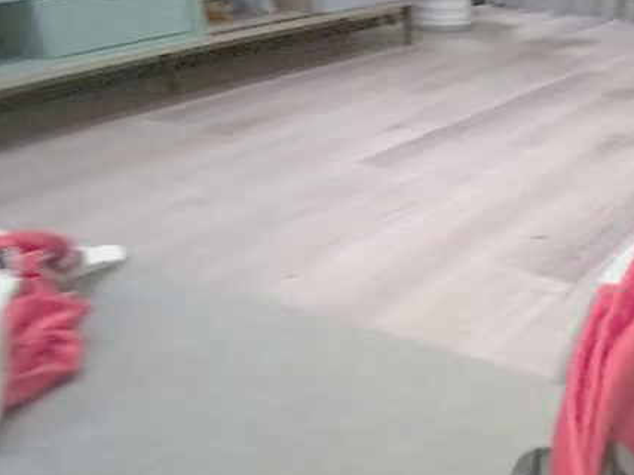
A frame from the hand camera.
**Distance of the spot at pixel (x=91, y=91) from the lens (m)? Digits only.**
2.66

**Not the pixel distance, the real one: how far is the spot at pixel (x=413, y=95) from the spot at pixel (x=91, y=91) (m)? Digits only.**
0.96

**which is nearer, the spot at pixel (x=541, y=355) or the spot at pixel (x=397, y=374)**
spot at pixel (x=397, y=374)

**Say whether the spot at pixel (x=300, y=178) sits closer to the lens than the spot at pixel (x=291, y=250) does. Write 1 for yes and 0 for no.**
0

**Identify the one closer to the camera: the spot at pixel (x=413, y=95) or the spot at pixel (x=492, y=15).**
spot at pixel (x=413, y=95)

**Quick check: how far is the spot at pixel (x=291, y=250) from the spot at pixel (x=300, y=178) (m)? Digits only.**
0.38

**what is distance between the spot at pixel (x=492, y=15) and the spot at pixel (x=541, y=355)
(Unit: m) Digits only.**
3.03

